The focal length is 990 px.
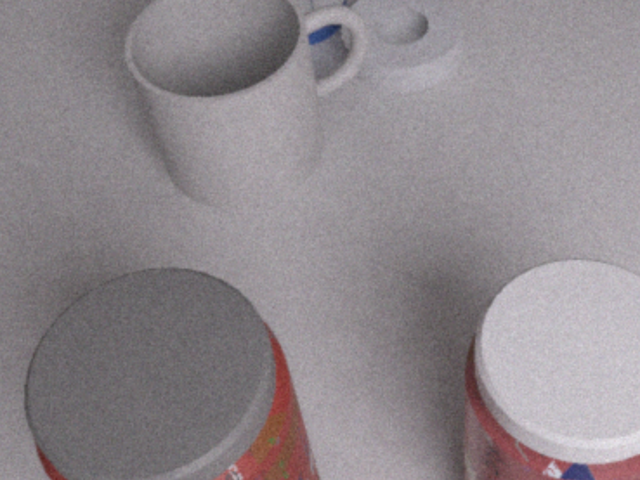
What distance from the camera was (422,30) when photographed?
0.589 meters

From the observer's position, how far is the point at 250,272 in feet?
1.656

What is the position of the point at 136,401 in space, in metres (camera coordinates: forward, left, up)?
(0.307, 0.056, -0.049)

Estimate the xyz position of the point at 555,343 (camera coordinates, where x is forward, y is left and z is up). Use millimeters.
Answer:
(310, -75, -33)

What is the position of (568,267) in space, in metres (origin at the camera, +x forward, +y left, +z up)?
(0.326, -0.083, -0.009)

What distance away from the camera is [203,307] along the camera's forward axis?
0.324 metres

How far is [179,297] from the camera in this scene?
12.89 inches

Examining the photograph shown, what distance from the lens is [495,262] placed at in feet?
1.613

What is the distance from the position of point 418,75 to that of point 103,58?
197mm

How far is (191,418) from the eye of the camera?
0.987 feet

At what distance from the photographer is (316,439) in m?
0.447

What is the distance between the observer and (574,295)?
32.0 centimetres

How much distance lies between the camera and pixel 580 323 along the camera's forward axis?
1.029 ft
